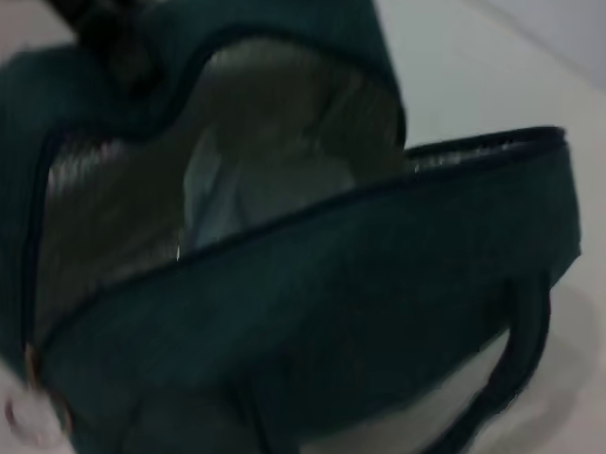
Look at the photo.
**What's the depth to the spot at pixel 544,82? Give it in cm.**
Around 58.5 centimetres.

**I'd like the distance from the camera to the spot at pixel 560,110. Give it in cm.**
55.5 centimetres.

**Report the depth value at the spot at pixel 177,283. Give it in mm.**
That's 246 millimetres.

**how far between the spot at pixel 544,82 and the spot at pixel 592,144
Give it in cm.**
Roughly 8.7 centimetres.

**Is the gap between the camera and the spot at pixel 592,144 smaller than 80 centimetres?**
yes

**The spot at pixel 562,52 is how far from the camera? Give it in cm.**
Looks like 61.2 centimetres.

